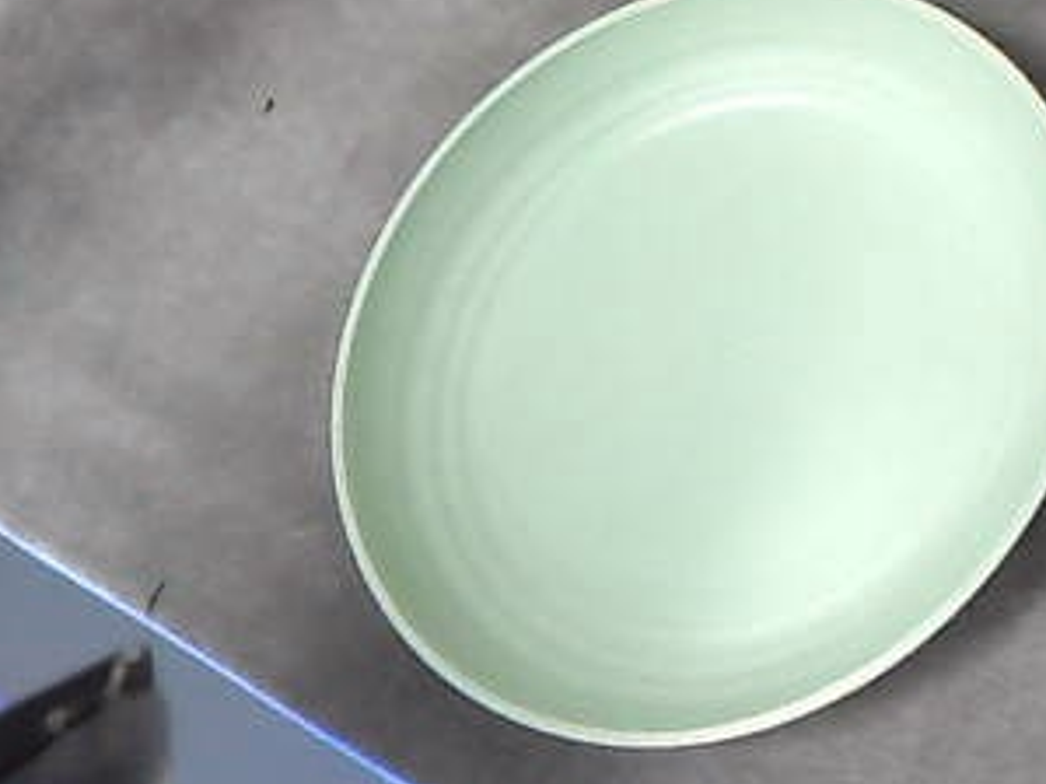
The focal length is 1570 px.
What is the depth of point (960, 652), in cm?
34.7
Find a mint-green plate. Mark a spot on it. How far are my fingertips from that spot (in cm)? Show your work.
Where the fingertips would meet: at (722, 691), depth ≈ 13.4 cm
Mint-green plate: at (715, 355), depth ≈ 39.3 cm
Ahead = object depth - fingertip depth = 39.3 - 13.4 = 25.9 cm
Right of the fingertips ≈ -0.2 cm
Down from the fingertips ≈ -3.4 cm
Total distance = √(ahead² + right² + down²) = √(25.9² + (-0.2)² + (-3.4)²) = 26.1 cm
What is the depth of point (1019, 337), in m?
0.359
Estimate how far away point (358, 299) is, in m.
0.417
